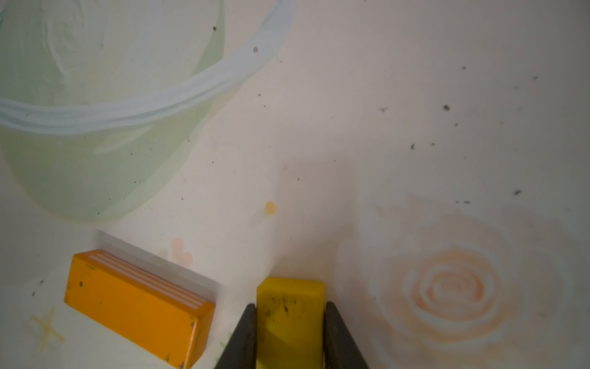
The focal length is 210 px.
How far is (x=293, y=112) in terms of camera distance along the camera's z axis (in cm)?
10.5

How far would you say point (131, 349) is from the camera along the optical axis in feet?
0.413

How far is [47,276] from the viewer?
141 mm

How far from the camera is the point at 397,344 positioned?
0.094 meters

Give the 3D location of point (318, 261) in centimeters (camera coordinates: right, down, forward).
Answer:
(1.4, 3.2, 10.2)

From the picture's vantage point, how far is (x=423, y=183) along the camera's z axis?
0.301 feet

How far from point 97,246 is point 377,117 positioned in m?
0.180

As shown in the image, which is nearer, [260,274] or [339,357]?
[339,357]

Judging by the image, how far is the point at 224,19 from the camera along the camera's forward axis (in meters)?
0.114

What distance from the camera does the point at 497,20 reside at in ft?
0.284

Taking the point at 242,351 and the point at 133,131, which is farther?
the point at 133,131

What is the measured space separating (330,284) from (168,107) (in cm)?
12.8

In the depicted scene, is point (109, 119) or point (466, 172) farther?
point (109, 119)

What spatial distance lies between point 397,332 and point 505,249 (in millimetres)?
56

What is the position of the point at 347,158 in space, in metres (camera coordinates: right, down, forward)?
(0.028, -0.015, 0.099)

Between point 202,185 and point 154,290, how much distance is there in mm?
58

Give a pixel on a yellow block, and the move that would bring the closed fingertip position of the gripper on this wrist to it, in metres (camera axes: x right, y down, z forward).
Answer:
[289, 290], offset (-0.001, -0.011, -0.005)

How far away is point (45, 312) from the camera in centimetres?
14.1
